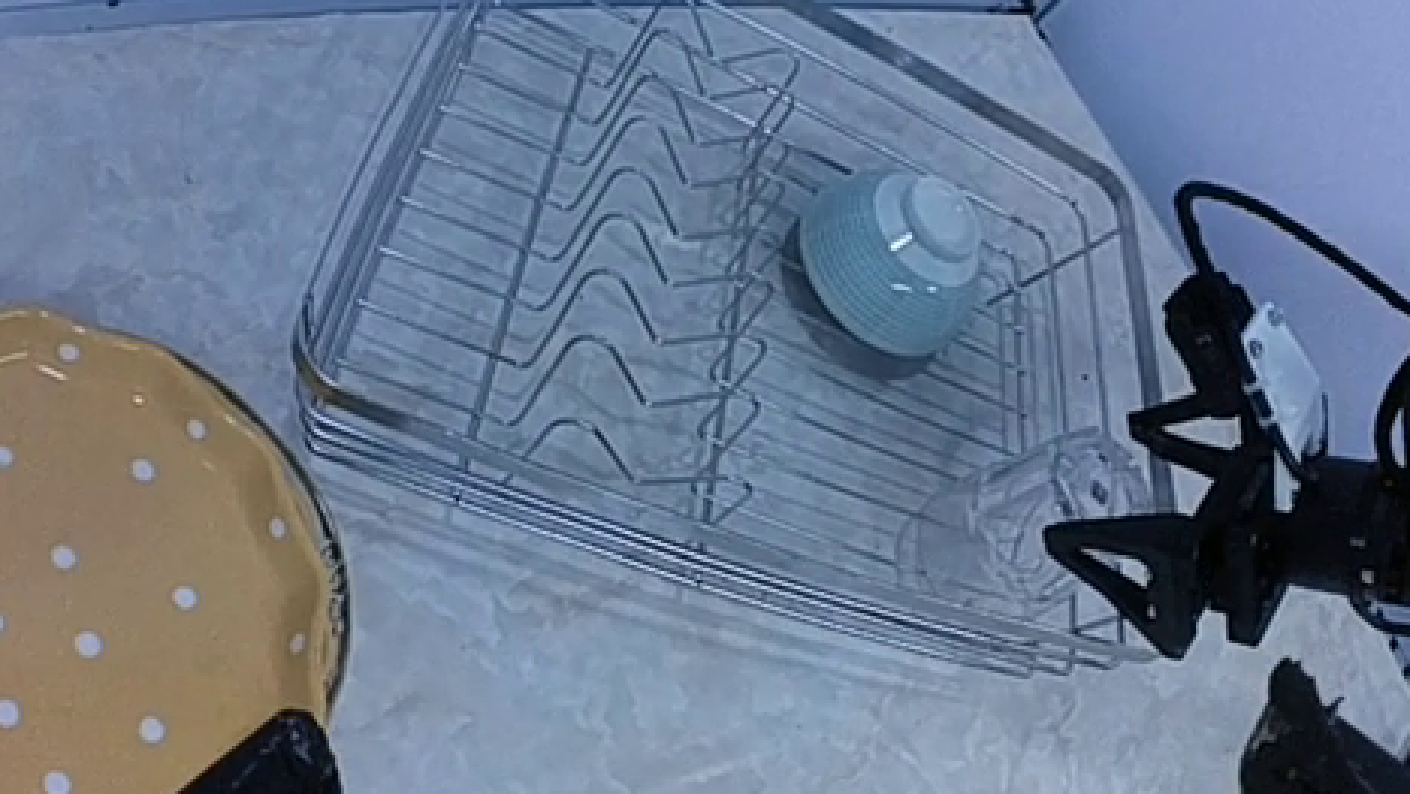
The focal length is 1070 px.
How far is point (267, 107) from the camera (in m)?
0.472
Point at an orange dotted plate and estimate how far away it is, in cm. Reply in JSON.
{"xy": [19, 575], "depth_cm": 26.0}
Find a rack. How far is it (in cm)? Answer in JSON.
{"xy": [566, 427], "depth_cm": 47.0}
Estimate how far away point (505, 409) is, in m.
0.459
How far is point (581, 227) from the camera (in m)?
0.536
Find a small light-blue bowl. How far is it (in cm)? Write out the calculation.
Pixel: (895, 264)
Endpoints: (889, 173), (889, 354)
Span in the image = 354 - 173 = 181 px
True span: about 9.6 cm
Distance from the camera = focal length * true span / span in the image = 1070 * 9.6 / 181 = 56.8 cm
